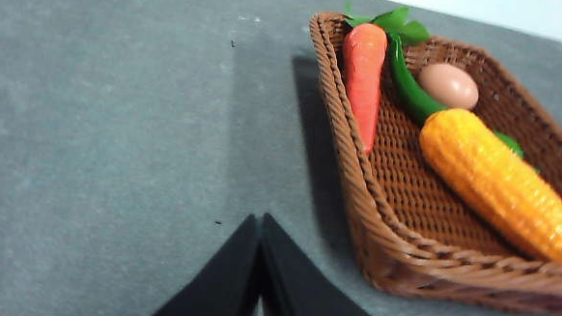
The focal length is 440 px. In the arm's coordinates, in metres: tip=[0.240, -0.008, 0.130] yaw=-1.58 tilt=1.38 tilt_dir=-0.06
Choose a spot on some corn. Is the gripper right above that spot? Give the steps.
Corn: at (493, 176)
Going straight down, the gripper lands: below the picture
Offset right in the picture: about 0.176 m
Offset up in the picture: about 0.145 m
Picture right, in the arm's axes = (cos(yaw), sin(yaw)) = (cos(-1.58), sin(-1.58)) = (-0.009, -1.000)
Picture up, in the arm's axes = (-sin(yaw), cos(yaw)) = (1.000, -0.009)
Move = offset right * picture right + offset up * picture up = 0.176 * (-0.009, -1.000) + 0.145 * (1.000, -0.009) = (0.143, -0.177) m
Goal = tip + move = (0.240, -0.008) + (0.143, -0.177) = (0.383, -0.185) m
Distance to move = sqrt(0.143^2 + (-0.177)^2) = 0.228 m
Lined up (within 0.02 m)? 0.228 >= 0.02, so no
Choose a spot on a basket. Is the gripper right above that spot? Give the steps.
Basket: at (382, 236)
Going straight down, the gripper lands: below the picture
Offset right in the picture: about 0.071 m
Offset up in the picture: about 0.061 m
Picture right, in the arm's axes = (cos(yaw), sin(yaw)) = (cos(-1.58), sin(-1.58)) = (-0.009, -1.000)
Picture up, in the arm's axes = (-sin(yaw), cos(yaw)) = (1.000, -0.009)
Move = offset right * picture right + offset up * picture up = 0.071 * (-0.009, -1.000) + 0.061 * (1.000, -0.009) = (0.060, -0.072) m
Goal = tip + move = (0.240, -0.008) + (0.060, -0.072) = (0.300, -0.080) m
Distance to move = sqrt(0.060^2 + (-0.072)^2) = 0.094 m
Lined up (within 0.02 m)? 0.094 >= 0.02, so no
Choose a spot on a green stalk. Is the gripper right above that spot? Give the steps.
Green stalk: at (408, 85)
Going straight down, the gripper lands: below the picture
Offset right in the picture: about 0.158 m
Offset up in the picture: about 0.281 m
Picture right, in the arm's axes = (cos(yaw), sin(yaw)) = (cos(-1.58), sin(-1.58)) = (-0.009, -1.000)
Picture up, in the arm's axes = (-sin(yaw), cos(yaw)) = (1.000, -0.009)
Move = offset right * picture right + offset up * picture up = 0.158 * (-0.009, -1.000) + 0.281 * (1.000, -0.009) = (0.280, -0.161) m
Goal = tip + move = (0.240, -0.008) + (0.280, -0.161) = (0.520, -0.169) m
Distance to move = sqrt(0.280^2 + (-0.161)^2) = 0.323 m
Lined up (within 0.02 m)? 0.323 >= 0.02, so no
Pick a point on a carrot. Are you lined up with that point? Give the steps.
Carrot: at (365, 79)
Going straight down, the gripper lands: below the picture
Offset right in the picture: about 0.104 m
Offset up in the picture: about 0.246 m
Picture right, in the arm's axes = (cos(yaw), sin(yaw)) = (cos(-1.58), sin(-1.58)) = (-0.009, -1.000)
Picture up, in the arm's axes = (-sin(yaw), cos(yaw)) = (1.000, -0.009)
Move = offset right * picture right + offset up * picture up = 0.104 * (-0.009, -1.000) + 0.246 * (1.000, -0.009) = (0.245, -0.106) m
Goal = tip + move = (0.240, -0.008) + (0.245, -0.106) = (0.485, -0.114) m
Distance to move = sqrt(0.245^2 + (-0.106)^2) = 0.267 m
Lined up (within 0.02 m)? 0.267 >= 0.02, so no
